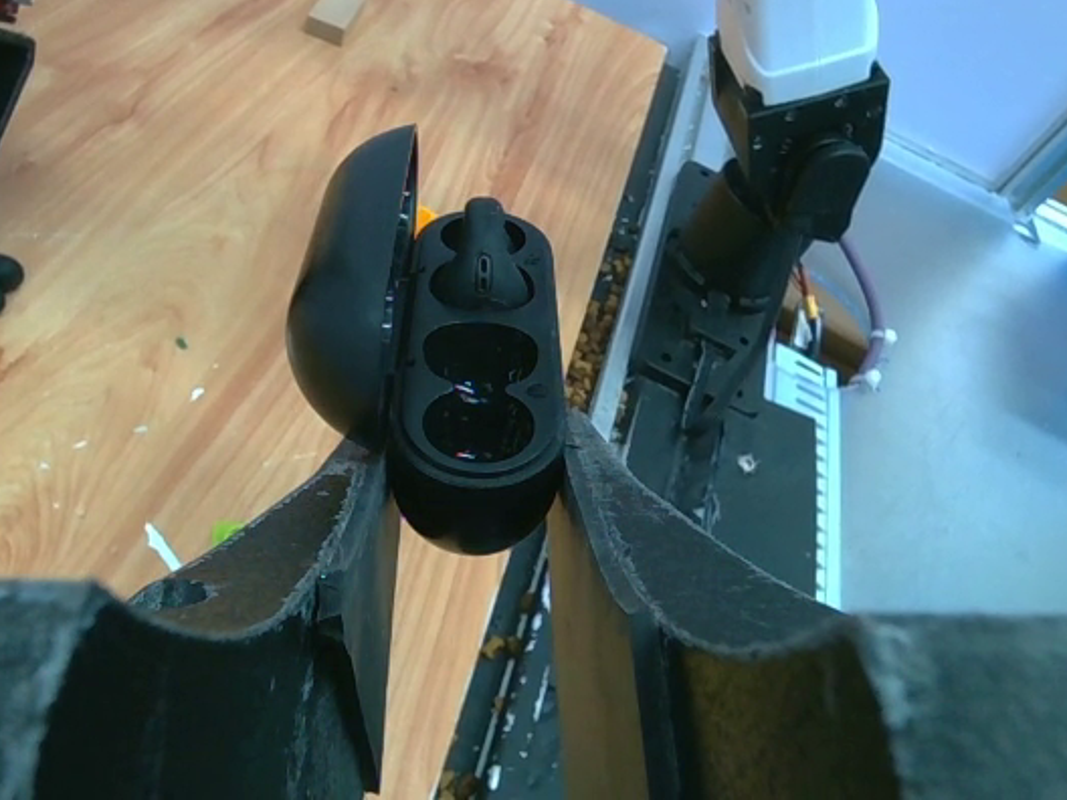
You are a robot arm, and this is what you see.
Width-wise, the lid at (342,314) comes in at 1.3 cm.
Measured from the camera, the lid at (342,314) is 10.9 cm away.
